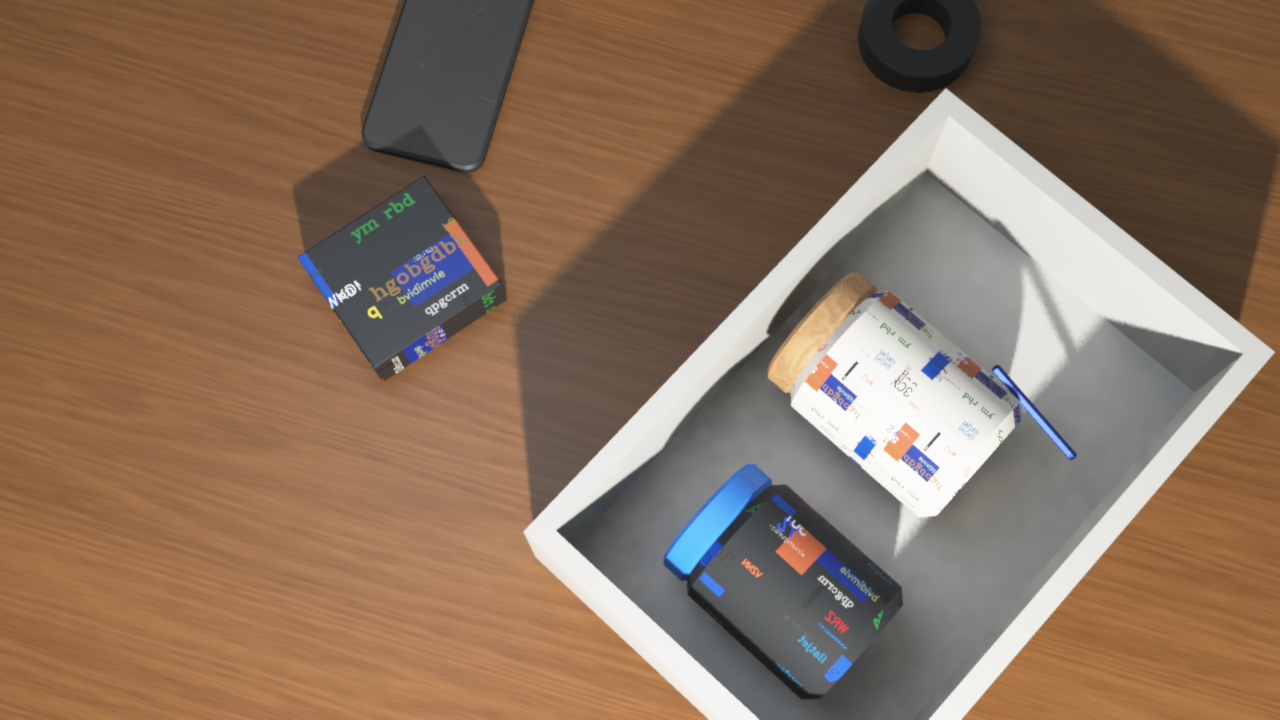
Operator: Could you work out the distance between the box at (x=403, y=278) and the jar at (x=783, y=581)? [inches] Format: JSON
Robot: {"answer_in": 9.9}
Operator: Please report the distance between the lens and the box at (x=403, y=278). [inches] Format: JSON
Robot: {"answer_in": 32.3}
Operator: Along the viewing direction, how far away is pixel (x=975, y=567)? [inches] Format: JSON
Robot: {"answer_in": 31.5}
Operator: In three-dimensional space, how far apart are pixel (x=991, y=466) and pixel (x=1061, y=190)? [inches] Format: JSON
Robot: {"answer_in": 5.6}
